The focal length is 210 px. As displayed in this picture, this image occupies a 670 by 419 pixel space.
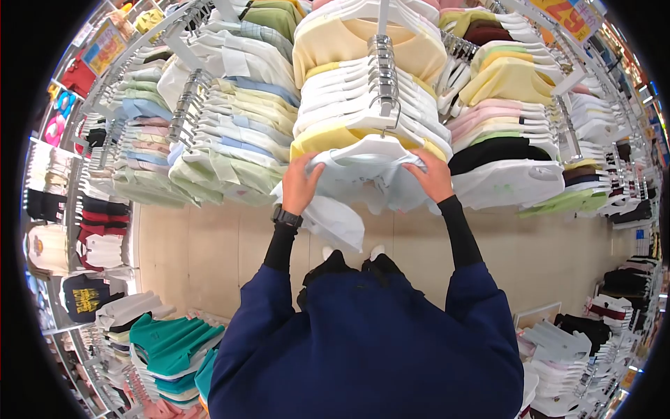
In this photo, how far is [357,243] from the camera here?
576 mm

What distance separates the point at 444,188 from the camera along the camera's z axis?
1.328 ft

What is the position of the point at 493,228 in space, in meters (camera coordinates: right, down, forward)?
(1.248, 0.103, 1.579)

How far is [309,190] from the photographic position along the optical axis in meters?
0.419

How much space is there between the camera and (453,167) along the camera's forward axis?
2.098ft

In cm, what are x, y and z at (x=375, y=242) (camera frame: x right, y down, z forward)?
(17.1, 18.2, 149.7)

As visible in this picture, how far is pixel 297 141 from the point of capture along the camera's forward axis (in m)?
0.506

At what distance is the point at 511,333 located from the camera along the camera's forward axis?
0.803 feet

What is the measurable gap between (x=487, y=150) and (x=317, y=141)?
0.498 meters

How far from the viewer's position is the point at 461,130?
23.51 inches

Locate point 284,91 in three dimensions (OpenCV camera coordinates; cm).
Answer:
(-20.8, -39.3, 56.5)

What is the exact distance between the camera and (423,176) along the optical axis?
420 millimetres

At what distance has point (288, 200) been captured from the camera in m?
0.402

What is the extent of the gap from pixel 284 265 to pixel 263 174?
0.247 metres
